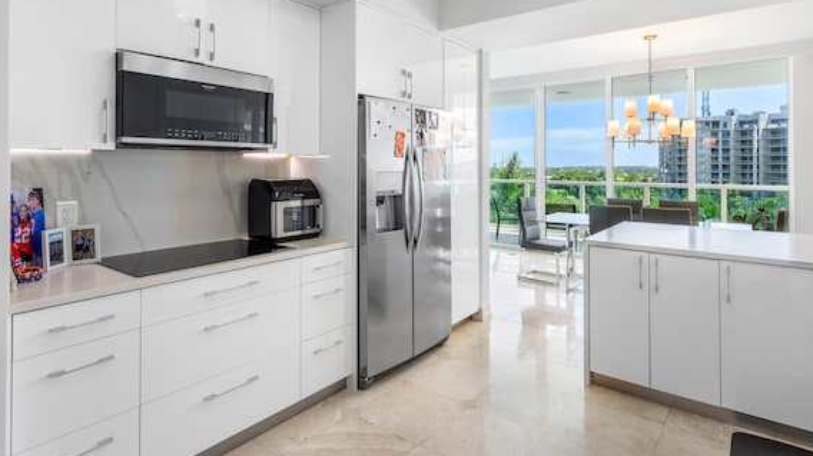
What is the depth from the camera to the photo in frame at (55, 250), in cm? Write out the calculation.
Edge pixels: (54, 228), (55, 268)
True size parallel to the image plane ~ 17.4 cm
Apparent size = sqrt((55 - 54)**2 + (268 - 228)**2) = 40 px
Focal length ~ 460 px
Distance = focal length * true size / apparent size = 460 * 17.4 / 40 = 200.1 cm
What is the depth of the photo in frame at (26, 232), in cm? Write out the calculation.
Edge pixels: (31, 188), (31, 265)
True size parallel to the image plane ~ 31.8 cm
Apparent size = 265 - 188 = 77 px
Distance = focal length * true size / apparent size = 460 * 31.8 / 77 = 190.0 cm
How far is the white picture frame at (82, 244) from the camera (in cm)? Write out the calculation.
Edge pixels: (84, 225), (84, 262)
True size parallel to the image plane ~ 17.1 cm
Apparent size = 262 - 225 = 37 px
Distance = focal length * true size / apparent size = 460 * 17.1 / 37 = 212.6 cm
